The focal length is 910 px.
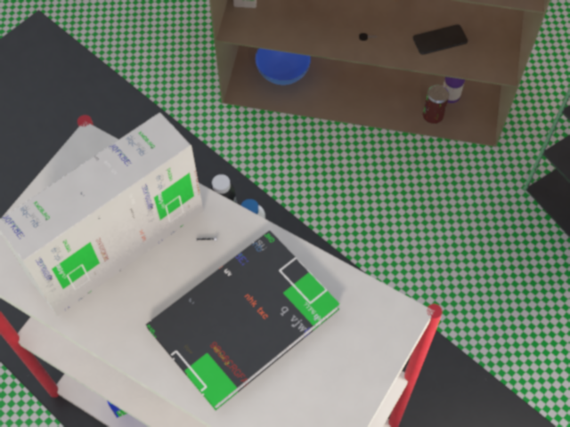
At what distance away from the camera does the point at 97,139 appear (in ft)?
3.757

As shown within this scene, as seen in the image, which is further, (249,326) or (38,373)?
(38,373)

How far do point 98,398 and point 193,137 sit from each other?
1.721 feet

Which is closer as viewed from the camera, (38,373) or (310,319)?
(310,319)

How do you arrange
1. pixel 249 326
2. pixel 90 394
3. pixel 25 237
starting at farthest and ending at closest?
1. pixel 90 394
2. pixel 249 326
3. pixel 25 237

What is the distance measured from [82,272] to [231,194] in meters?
0.590

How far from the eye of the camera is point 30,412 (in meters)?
2.442

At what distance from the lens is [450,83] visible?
9.222ft

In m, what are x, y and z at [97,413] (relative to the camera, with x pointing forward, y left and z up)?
(1.463, 0.300, -0.320)

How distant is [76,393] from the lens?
147.8 centimetres

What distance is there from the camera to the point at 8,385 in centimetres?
247.7

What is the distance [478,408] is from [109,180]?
0.805m

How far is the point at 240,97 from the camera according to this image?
290.8 cm

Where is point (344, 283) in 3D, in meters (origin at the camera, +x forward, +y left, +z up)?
(1.050, -0.068, -0.080)

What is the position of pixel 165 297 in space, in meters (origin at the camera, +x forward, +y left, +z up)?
(1.044, 0.137, -0.096)

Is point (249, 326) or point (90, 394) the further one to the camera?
point (90, 394)

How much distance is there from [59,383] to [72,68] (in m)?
0.649

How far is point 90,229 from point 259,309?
20.8cm

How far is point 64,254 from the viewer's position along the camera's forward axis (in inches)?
37.30

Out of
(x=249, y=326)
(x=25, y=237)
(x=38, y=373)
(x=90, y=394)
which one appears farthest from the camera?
(x=90, y=394)

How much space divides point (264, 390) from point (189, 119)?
196.7cm

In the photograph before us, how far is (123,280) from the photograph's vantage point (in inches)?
41.51

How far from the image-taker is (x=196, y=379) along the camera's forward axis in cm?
98.2
